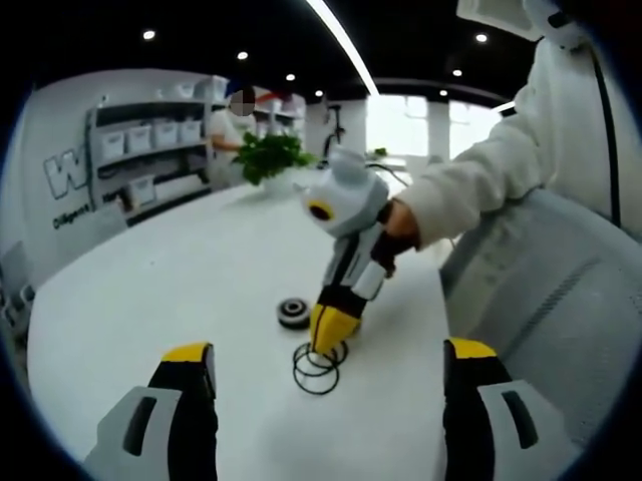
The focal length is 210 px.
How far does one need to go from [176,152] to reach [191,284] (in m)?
2.68

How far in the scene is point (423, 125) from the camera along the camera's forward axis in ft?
13.71

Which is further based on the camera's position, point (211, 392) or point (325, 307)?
point (325, 307)

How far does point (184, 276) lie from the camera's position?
337mm

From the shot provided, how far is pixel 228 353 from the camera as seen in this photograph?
197mm

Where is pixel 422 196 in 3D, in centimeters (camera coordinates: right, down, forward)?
(10.7, -5.5, 21.4)

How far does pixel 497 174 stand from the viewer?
0.20 metres

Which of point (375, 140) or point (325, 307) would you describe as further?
point (375, 140)

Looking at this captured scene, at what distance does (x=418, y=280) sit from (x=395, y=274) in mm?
40

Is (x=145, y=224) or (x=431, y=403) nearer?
(x=431, y=403)

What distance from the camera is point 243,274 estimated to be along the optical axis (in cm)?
34.6

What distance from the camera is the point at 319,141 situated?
16.084 feet

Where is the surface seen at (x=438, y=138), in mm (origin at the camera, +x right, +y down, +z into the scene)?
(2740, -2608, 4174)

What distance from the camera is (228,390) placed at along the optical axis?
154 millimetres

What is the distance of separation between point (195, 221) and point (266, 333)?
614 mm

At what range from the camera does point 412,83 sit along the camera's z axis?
3373 mm

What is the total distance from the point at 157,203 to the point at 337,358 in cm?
242.3
